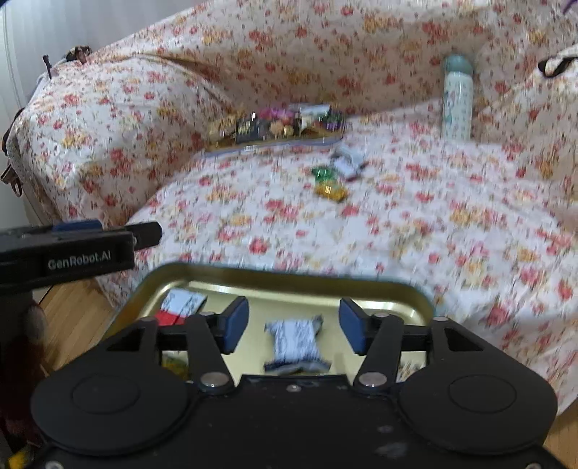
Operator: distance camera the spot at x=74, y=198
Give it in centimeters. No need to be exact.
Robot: 36 cm
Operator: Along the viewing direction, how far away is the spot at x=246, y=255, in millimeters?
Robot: 309 mm
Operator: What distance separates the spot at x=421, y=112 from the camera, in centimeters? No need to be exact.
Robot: 53 cm
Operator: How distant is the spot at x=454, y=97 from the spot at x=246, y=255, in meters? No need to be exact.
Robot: 0.49 m
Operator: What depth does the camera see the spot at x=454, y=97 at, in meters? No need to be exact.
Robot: 0.41 m
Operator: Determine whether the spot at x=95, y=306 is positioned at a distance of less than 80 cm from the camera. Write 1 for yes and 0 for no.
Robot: 0
